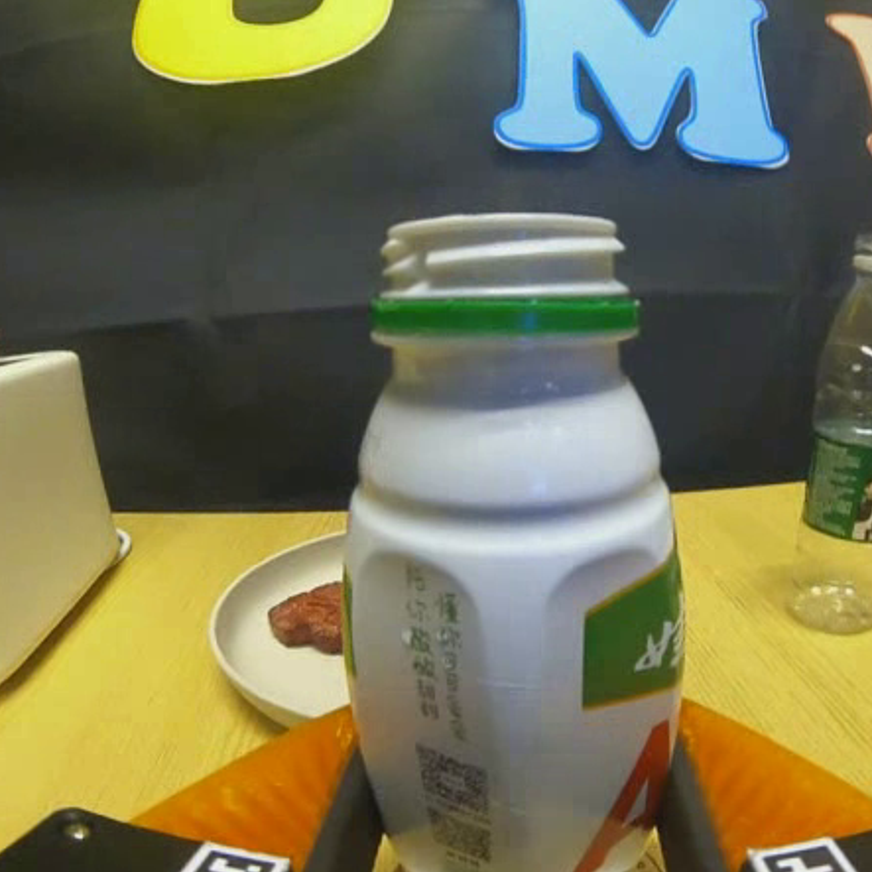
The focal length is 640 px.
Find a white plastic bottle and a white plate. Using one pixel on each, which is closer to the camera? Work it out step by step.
White plastic bottle: at (514, 583), depth ≈ 7.8 cm
White plate: at (286, 676), depth ≈ 25.4 cm
Depths: 7.8 < 25.4
Answer: white plastic bottle
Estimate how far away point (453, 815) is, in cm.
9.2
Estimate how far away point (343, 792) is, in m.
0.097
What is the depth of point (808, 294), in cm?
65.4
